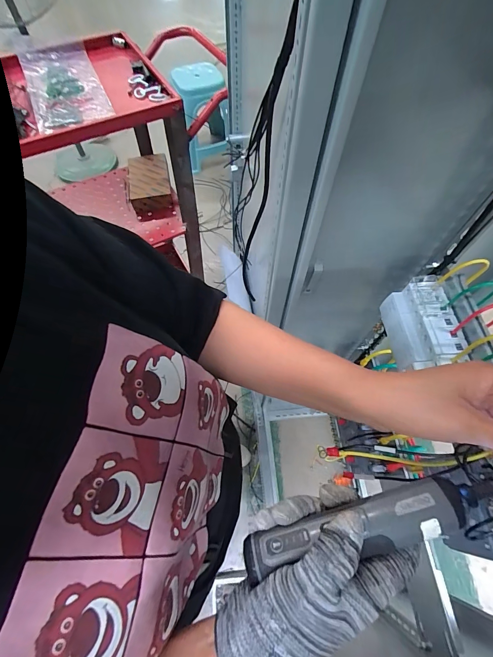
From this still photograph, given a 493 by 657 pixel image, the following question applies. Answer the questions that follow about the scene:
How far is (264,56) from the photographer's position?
99.5 cm

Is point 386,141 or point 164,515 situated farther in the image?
point 386,141

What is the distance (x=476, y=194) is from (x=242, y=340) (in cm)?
35.6

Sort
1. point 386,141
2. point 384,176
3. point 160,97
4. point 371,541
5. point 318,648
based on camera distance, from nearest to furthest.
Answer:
point 318,648
point 371,541
point 386,141
point 384,176
point 160,97

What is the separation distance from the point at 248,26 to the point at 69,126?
0.641 metres

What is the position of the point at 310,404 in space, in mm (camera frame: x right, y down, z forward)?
(63, 75, 311)

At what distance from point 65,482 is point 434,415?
0.812 feet

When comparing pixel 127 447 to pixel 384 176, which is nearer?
pixel 127 447

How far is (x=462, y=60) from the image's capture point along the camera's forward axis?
0.943 ft

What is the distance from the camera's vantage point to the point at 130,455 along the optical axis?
19.5cm

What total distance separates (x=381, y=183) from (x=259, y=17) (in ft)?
2.612

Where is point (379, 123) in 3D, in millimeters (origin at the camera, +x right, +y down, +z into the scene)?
(149, -230, 353)

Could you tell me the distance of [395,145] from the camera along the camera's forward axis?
383 millimetres

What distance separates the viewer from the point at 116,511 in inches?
7.52

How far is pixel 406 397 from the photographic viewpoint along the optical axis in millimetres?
245

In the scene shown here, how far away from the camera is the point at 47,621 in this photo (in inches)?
6.14

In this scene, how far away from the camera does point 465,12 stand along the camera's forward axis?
9.52 inches

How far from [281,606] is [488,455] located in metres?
0.235

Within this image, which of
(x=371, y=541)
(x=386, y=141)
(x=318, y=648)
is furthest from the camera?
(x=386, y=141)

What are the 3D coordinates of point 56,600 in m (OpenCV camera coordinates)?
(-0.097, 0.139, 0.161)

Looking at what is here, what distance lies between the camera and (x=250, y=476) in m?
1.238

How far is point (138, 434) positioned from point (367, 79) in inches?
14.54

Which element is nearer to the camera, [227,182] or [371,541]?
[371,541]
